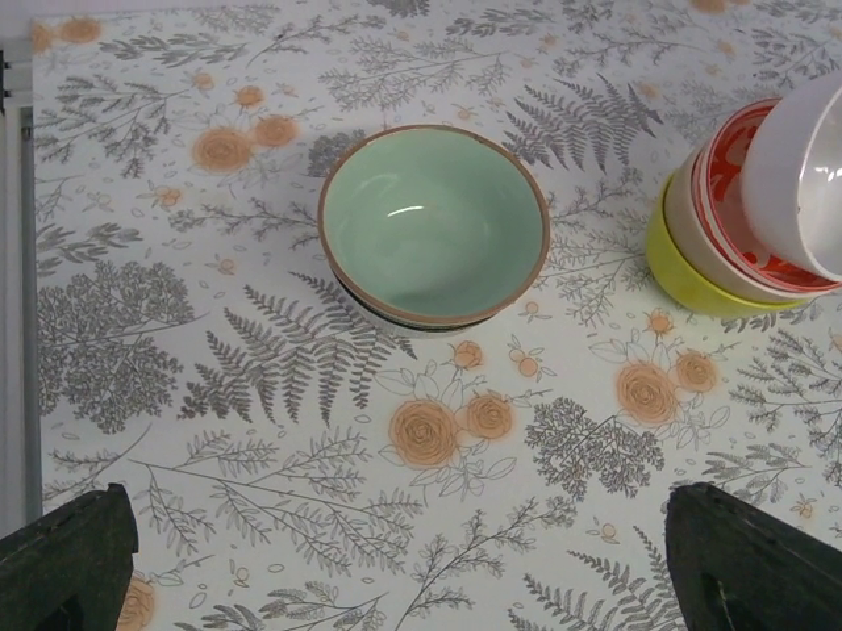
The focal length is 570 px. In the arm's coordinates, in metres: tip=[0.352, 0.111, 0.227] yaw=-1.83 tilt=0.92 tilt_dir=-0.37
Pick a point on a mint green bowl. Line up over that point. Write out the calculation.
Mint green bowl: pixel (432, 207)
Going straight down, the gripper lands at: (339, 579)
Error right in the image ≈ 0.047 m
Error up in the image ≈ 0.198 m
Image right, in the arm's axes = (cos(yaw), sin(yaw)) = (cos(-1.83), sin(-1.83)) = (-0.256, -0.967)
Image up, in the arm's axes = (-sin(yaw), cos(yaw)) = (0.967, -0.256)
Move = error right × image right + error up × image up = 0.047 × (-0.256, -0.967) + 0.198 × (0.967, -0.256) = (0.179, -0.096) m
Target = tip + move = (0.352, 0.111) + (0.179, -0.096) = (0.531, 0.015) m
Length of the move = √(0.179² + (-0.096)²) = 0.203 m
Lined up before the move (within 0.02 m)? 0.203 ≥ 0.02, so no
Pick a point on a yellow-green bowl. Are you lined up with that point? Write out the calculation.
Yellow-green bowl: pixel (684, 283)
Going straight down, the gripper lands at: (339, 579)
Error right in the image ≈ 0.209 m
Error up in the image ≈ 0.165 m
Image right, in the arm's axes = (cos(yaw), sin(yaw)) = (cos(-1.83), sin(-1.83)) = (-0.256, -0.967)
Image up, in the arm's axes = (-sin(yaw), cos(yaw)) = (0.967, -0.256)
Move = error right × image right + error up × image up = 0.209 × (-0.256, -0.967) + 0.165 × (0.967, -0.256) = (0.106, -0.244) m
Target = tip + move = (0.352, 0.111) + (0.106, -0.244) = (0.458, -0.133) m
Length of the move = √(0.106² + (-0.244)²) = 0.266 m
Lined up (within 0.02 m)? 0.266 ≥ 0.02, so no
